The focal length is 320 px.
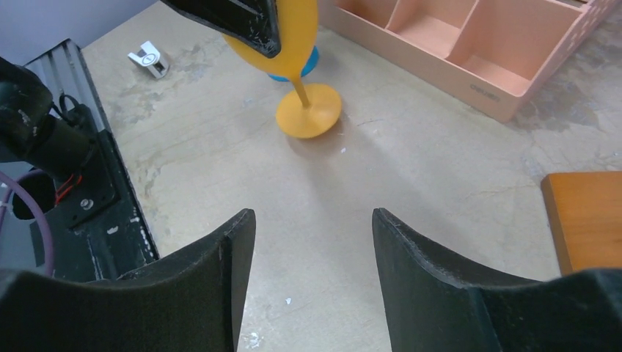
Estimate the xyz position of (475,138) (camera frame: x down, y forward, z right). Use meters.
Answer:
(-0.044, 0.324, 0.162)

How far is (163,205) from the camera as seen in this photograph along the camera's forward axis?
37.4 centimetres

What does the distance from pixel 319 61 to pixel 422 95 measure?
0.473 feet

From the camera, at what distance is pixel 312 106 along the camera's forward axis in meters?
0.344

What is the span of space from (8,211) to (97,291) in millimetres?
527

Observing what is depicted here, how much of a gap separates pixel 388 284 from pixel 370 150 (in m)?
0.239

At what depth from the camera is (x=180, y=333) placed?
6.8 cm

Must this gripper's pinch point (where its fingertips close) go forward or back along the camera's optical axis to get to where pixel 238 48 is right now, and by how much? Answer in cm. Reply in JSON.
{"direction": "forward", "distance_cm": 8.8}

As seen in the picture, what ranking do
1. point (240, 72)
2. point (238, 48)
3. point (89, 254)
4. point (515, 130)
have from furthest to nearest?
point (240, 72) → point (89, 254) → point (515, 130) → point (238, 48)

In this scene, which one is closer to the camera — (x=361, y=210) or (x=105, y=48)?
(x=361, y=210)

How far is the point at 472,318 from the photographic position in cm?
5.6

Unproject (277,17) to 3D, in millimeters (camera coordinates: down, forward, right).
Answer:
(-107, 207, -26)

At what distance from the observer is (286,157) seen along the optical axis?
0.365m

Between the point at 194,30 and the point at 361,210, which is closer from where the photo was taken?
the point at 361,210

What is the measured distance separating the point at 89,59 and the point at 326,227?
0.525 metres

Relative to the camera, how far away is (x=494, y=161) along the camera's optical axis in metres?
0.310

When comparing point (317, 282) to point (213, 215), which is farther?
point (213, 215)

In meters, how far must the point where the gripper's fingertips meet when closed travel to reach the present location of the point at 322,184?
0.191

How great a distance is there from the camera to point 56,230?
0.384 meters

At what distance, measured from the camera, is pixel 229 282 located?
105 mm

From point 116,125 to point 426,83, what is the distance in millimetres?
425

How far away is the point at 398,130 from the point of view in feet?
1.141

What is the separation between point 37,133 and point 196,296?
1.292ft

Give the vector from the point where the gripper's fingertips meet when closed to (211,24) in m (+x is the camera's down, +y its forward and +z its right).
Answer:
(-0.112, 0.046, -0.064)

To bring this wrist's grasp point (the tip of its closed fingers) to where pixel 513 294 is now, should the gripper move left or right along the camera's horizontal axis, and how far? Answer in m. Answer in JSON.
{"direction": "right", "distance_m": 0.029}

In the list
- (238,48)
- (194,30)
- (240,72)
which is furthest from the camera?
(194,30)

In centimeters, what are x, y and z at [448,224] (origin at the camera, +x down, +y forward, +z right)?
(4.0, 29.3, 12.1)
